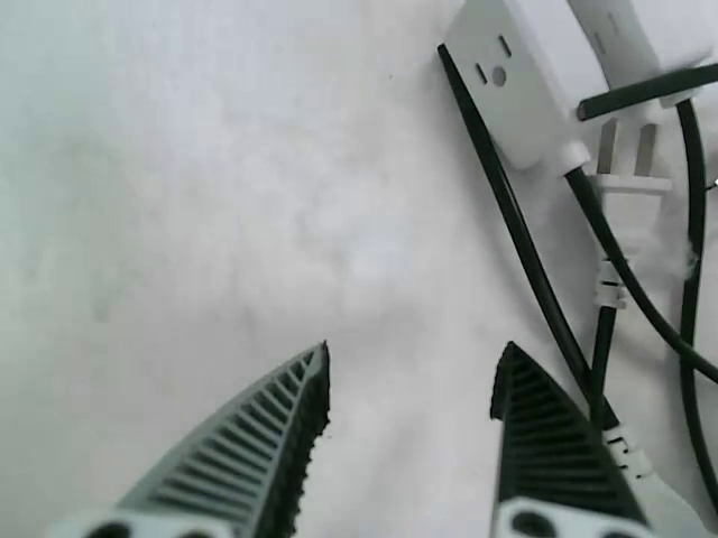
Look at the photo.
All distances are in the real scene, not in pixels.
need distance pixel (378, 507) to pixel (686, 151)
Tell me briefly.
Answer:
The distance from pixel (378, 507) to pixel (686, 151) is 0.128 m.
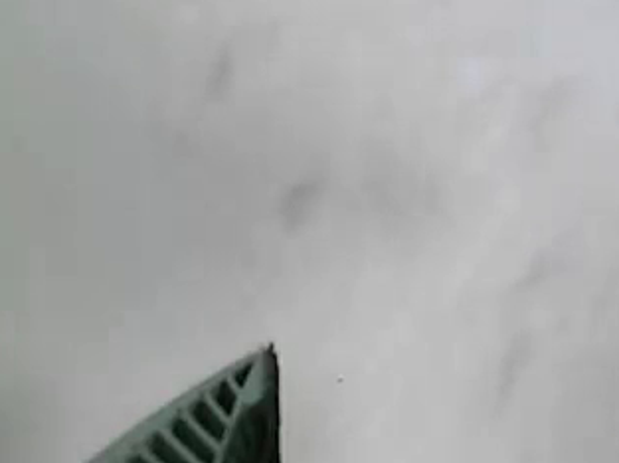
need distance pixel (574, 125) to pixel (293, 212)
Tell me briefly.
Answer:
The distance from pixel (574, 125) to pixel (293, 212) is 0.053 m.
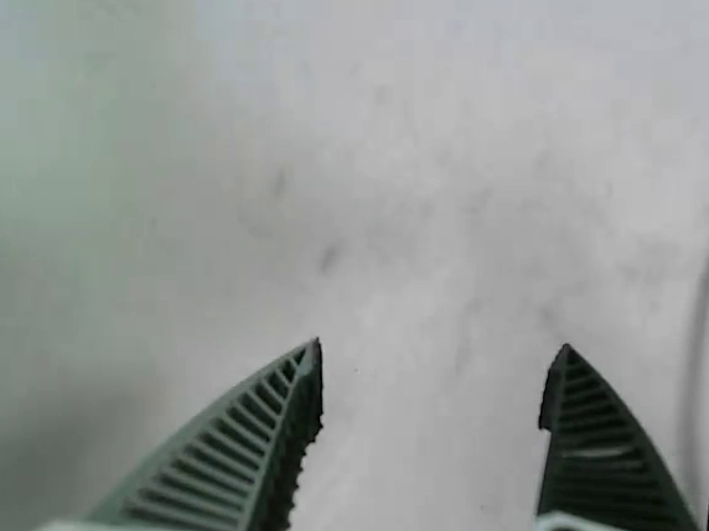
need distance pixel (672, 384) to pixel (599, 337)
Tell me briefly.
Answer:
The distance from pixel (672, 384) to pixel (599, 337) is 0.025 m.
